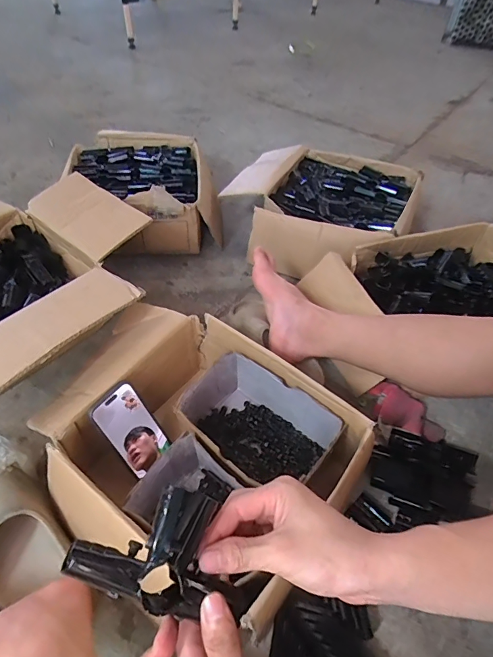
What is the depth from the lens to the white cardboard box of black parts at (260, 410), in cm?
61.7
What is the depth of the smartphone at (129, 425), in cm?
58.8
